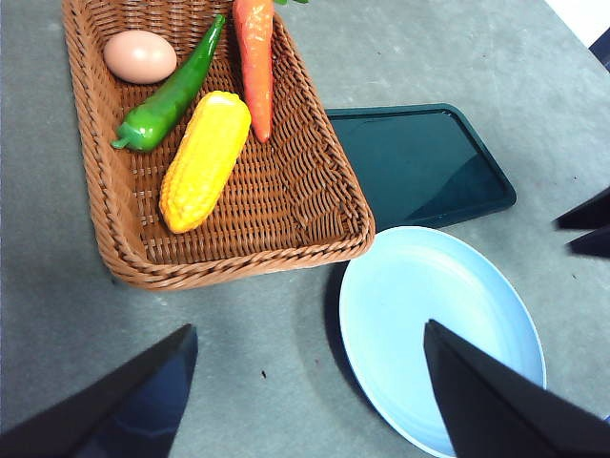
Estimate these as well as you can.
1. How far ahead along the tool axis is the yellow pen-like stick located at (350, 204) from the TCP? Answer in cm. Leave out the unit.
not in frame
2. For a student exercise: find the displacement, in the gripper frame, from the fingertips to the pinkish egg located at (139, 56). Answer in cm. Leave out the unit. Positive means left and up and forward.
[14.7, 7.9, 29.1]
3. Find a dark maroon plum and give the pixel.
not in this picture
4. Locate the corn with one point.
(205, 157)
5. Where in the image do you see a green pepper, and how far from the camera (in cm)?
(172, 95), 36.5 cm
